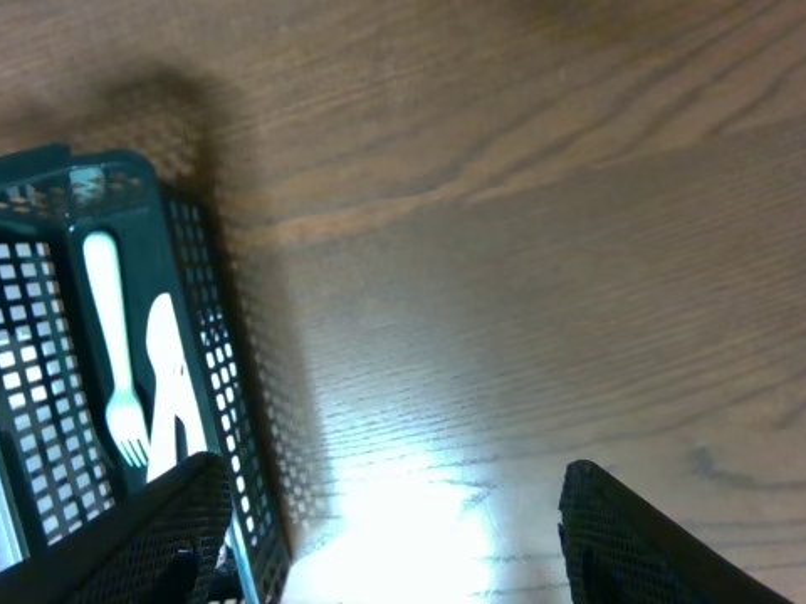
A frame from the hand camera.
**Question:** Distance, please: fingertips to the fork located at [125, 420]. In m, please. Answer in a sentence.
**Answer:** The distance from the fingertips to the fork located at [125, 420] is 0.316 meters.

